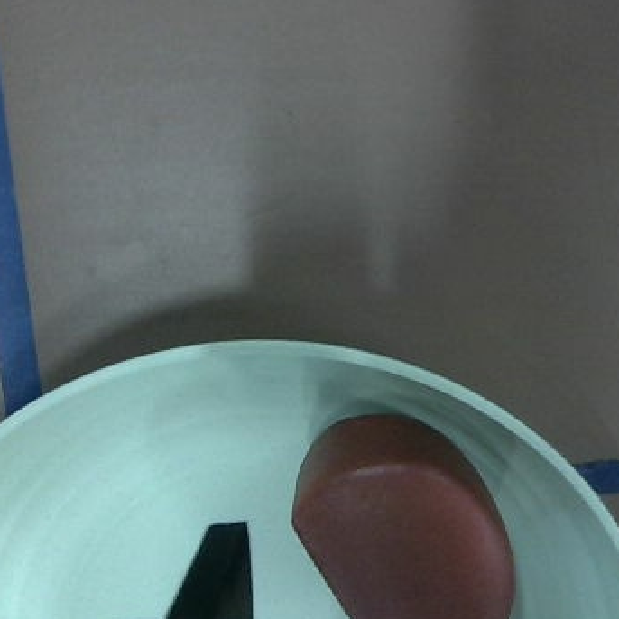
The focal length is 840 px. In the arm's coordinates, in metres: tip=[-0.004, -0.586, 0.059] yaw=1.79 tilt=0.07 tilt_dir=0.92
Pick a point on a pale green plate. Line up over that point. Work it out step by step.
Pale green plate: at (58, 533)
Spot straight below the gripper: (443, 498)
Error right in the image ~ -0.098 m
Error up in the image ~ -0.022 m
Image right, in the arm's axes = (cos(yaw), sin(yaw)) = (cos(1.79), sin(1.79)) = (-0.217, 0.976)
Image up, in the arm's axes = (-sin(yaw), cos(yaw)) = (-0.976, -0.217)
Move = error right * image right + error up * image up = -0.098 * (-0.217, 0.976) + (-0.022) * (-0.976, -0.217) = (0.043, -0.091) m
Target = tip + move = (-0.004, -0.586) + (0.043, -0.091) = (0.039, -0.677) m
Length of the move = sqrt(0.043**2 + (-0.091)**2) = 0.101 m
Lined up before the move (within 0.02 m)? 0.101 >= 0.02, so no
